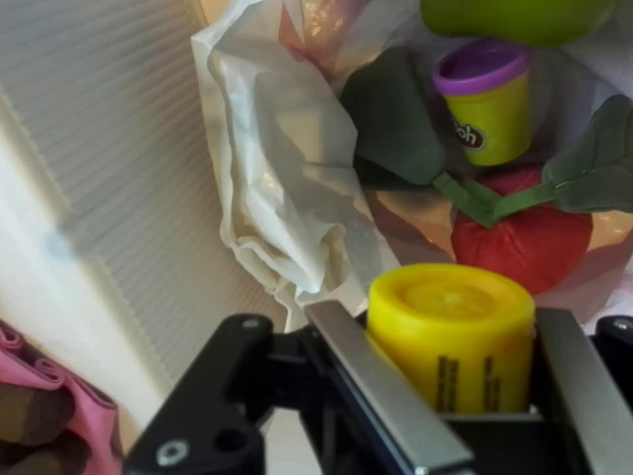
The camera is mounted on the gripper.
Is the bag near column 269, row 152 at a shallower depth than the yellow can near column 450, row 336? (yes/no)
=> No
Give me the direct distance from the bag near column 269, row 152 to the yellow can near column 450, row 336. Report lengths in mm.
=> Roughly 151 millimetres
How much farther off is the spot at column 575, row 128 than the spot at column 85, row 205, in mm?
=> Roughly 64 millimetres
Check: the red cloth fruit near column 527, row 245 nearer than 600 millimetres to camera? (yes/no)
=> Yes
